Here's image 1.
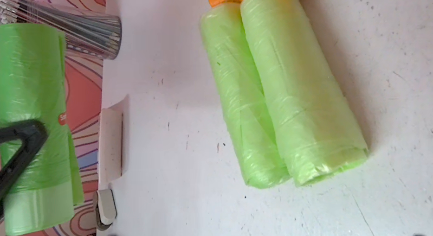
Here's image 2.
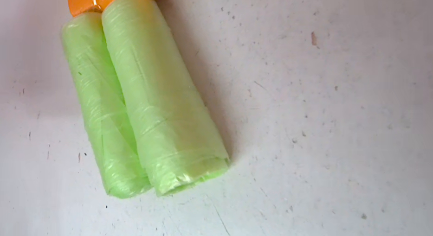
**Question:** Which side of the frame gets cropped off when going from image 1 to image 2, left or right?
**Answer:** left

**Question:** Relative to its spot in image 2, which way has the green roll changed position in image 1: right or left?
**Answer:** right

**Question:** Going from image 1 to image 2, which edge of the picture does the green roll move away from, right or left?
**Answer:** right

